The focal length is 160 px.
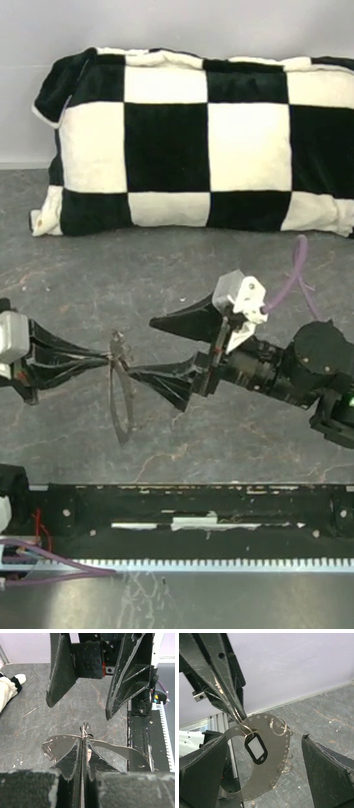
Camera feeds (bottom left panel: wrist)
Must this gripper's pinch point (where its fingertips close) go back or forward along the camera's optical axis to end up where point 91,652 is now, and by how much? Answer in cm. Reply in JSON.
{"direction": "forward", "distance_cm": 5.7}

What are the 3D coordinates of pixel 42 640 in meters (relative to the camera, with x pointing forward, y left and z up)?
(0.832, 0.239, 0.425)

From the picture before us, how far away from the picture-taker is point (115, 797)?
30 mm

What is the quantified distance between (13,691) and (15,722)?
15.7 cm

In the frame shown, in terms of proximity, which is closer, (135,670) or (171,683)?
(135,670)

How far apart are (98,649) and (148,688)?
43.7 cm

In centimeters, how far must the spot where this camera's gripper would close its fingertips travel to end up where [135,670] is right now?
9.8

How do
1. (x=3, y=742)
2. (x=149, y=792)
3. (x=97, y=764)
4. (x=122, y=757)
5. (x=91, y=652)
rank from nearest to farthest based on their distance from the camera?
(x=149, y=792)
(x=97, y=764)
(x=91, y=652)
(x=122, y=757)
(x=3, y=742)

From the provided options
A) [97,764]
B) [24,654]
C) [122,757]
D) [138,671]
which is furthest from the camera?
[24,654]

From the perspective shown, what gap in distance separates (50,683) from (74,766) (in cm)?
12.6

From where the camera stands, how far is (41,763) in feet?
1.619

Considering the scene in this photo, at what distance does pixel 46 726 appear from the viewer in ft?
1.923

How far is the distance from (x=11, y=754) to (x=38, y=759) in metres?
0.102

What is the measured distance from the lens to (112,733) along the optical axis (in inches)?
21.31

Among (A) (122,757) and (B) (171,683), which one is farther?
(B) (171,683)

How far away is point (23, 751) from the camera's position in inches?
20.80

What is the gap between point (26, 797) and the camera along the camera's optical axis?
0.099 ft

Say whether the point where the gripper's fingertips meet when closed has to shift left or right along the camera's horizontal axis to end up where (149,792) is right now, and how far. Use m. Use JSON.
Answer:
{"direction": "right", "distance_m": 0.017}

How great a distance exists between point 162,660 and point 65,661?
0.736 m

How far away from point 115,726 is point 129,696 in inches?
15.26

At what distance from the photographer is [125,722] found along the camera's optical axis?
1.849 ft

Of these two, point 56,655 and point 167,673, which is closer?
point 56,655

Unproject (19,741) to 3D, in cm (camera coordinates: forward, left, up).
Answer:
(55.5, 24.4, -7.5)

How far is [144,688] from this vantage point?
0.616 feet

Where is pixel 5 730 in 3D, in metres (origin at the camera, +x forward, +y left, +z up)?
(0.594, 0.315, -0.037)

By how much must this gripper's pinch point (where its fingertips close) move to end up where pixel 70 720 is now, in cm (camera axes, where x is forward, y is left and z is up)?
(44.7, 5.8, 2.0)

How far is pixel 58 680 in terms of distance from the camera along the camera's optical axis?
7.55 inches
